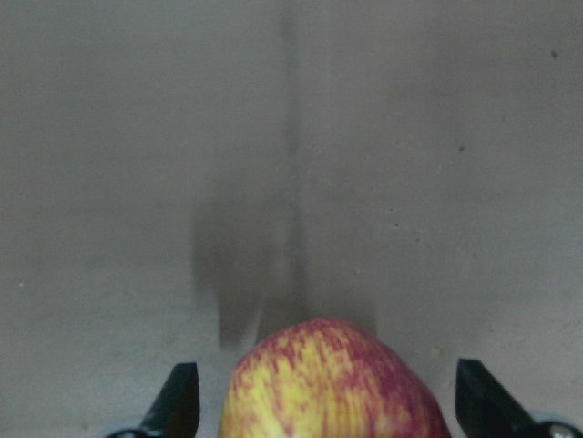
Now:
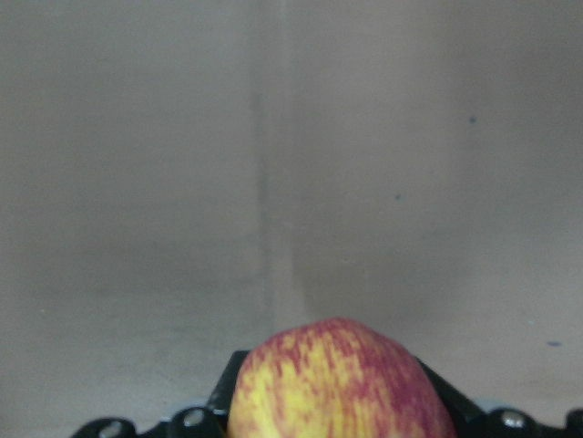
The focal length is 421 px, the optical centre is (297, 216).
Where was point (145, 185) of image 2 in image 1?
[148, 130]
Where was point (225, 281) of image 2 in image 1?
[247, 250]
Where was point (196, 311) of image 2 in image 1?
[211, 287]
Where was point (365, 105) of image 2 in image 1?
[424, 32]
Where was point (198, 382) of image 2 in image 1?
[213, 374]
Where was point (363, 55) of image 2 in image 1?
out of view
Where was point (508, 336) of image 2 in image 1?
out of view
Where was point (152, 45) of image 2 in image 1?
out of view
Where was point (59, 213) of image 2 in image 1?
[41, 163]
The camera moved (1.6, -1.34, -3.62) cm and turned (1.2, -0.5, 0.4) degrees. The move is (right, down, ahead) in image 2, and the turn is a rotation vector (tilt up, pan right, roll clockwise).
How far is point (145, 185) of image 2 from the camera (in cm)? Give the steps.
In image 1: (148, 130)
Lens distortion: small
Corrected for the turn = (148, 130) rotated by (-1.2, 0.5, -0.4) degrees = (152, 140)
Disparity in y = 140 - 185 = -45 px
Pixels from centre = 140 - 216 = -76 px
Depth = (focal length * move down - pixels from centre * move ahead) / disparity = (421 * (-1.34) - (-76) * (-3.62)) / (-45) = (-564.14 - 275.12) / (-45) = -839.26 / (-45) = 18.7 cm
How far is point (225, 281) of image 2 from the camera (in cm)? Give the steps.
In image 1: (247, 250)
Lens distortion: small
Corrected for the turn = (247, 250) rotated by (-1.2, 0.5, -0.4) degrees = (251, 259)
Disparity in x = 251 - 225 = 26 px
Pixels from centre = 251 - 297 = -46 px
Depth = (focal length * move right - pixels from centre * move ahead) / disparity = (421 * 1.6 - (-46) * (-3.62)) / 26 = (673.6 - 166.52) / 26 = 507.08 / 26 = 19.5 cm
